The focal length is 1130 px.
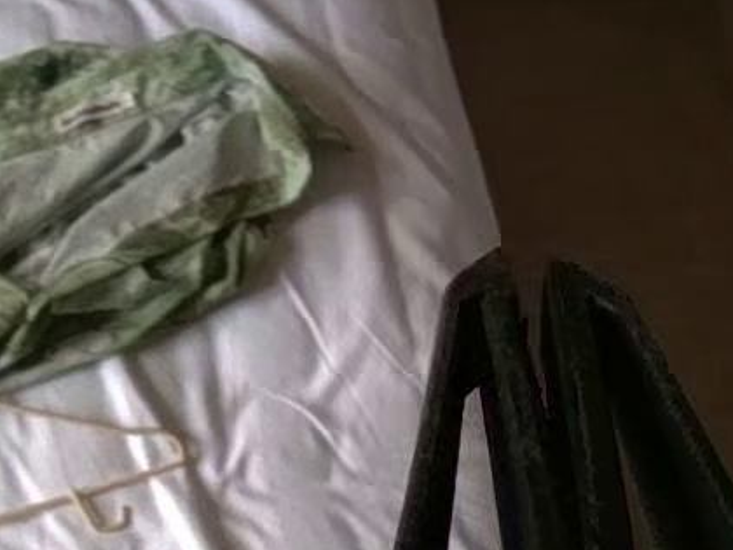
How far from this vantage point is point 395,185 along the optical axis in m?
0.802

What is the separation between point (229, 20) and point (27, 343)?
29.7cm

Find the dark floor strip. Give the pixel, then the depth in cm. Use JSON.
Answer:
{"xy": [705, 226], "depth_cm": 155.7}

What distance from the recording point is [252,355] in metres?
0.733

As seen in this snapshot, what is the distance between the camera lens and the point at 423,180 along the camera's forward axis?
810 mm

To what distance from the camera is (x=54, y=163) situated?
0.762 meters

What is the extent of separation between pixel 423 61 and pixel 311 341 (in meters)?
0.260

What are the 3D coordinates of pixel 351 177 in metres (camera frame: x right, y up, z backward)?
(-0.009, 0.068, -0.800)

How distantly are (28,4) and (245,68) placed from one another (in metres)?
0.187

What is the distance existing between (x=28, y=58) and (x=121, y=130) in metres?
0.095

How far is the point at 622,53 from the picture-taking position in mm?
1702

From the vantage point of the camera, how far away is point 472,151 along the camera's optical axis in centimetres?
85.4

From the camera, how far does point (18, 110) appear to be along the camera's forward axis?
795 millimetres

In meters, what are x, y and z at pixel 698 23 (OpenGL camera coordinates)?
(0.517, 0.390, -1.734)

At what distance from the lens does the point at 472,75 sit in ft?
5.455
